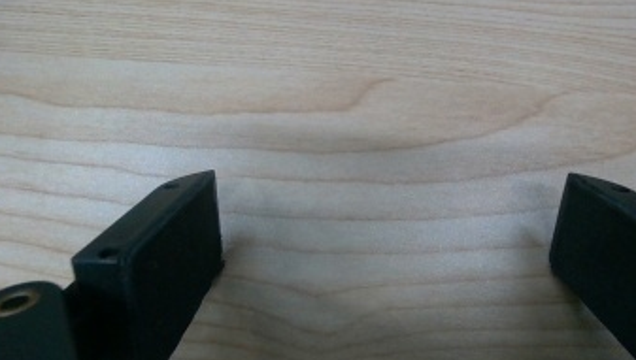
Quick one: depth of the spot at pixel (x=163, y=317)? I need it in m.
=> That's 0.069 m.
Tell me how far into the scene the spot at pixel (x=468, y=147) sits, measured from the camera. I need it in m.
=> It's roughly 0.113 m from the lens.
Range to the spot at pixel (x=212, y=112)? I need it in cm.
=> Roughly 12.4 cm.
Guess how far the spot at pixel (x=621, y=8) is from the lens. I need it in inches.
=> Its depth is about 5.3 in.
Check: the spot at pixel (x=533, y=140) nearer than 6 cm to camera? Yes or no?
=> No
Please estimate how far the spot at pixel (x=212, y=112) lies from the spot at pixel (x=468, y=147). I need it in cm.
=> approx 7.6 cm
